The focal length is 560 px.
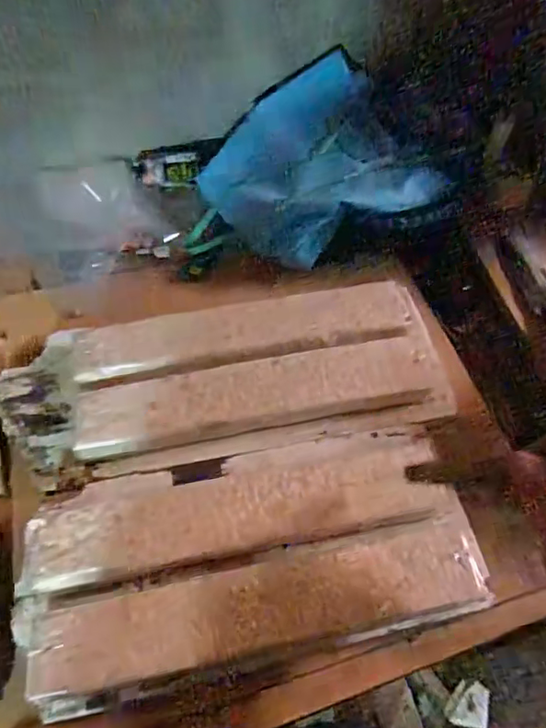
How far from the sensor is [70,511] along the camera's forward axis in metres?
0.507

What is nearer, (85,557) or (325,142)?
(85,557)

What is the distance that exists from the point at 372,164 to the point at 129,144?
330 mm

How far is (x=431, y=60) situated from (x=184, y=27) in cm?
31.4

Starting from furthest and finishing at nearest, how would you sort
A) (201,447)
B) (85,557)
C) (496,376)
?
(496,376), (201,447), (85,557)

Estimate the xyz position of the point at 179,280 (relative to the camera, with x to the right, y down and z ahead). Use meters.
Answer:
(-0.123, -0.109, 0.740)

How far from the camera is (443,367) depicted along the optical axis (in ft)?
2.101

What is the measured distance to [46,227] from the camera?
0.762 metres

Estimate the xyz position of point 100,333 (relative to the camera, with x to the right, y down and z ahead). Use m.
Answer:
(-0.193, -0.034, 0.629)

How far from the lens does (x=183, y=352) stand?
60.3cm

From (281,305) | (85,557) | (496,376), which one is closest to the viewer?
(85,557)

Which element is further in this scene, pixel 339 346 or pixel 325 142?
pixel 325 142

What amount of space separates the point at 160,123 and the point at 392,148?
315 mm

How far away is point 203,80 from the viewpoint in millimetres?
753

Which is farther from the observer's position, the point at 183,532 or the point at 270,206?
the point at 270,206

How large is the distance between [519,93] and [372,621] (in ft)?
2.062

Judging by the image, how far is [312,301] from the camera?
2.077ft

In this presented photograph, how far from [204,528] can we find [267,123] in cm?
51.1

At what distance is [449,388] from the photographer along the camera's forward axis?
628mm

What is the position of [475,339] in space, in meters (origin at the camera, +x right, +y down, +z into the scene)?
(0.260, -0.031, 0.721)

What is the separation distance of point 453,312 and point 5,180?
606mm

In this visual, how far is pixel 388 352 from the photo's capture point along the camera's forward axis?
0.616 metres

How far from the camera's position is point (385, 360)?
2.013 feet
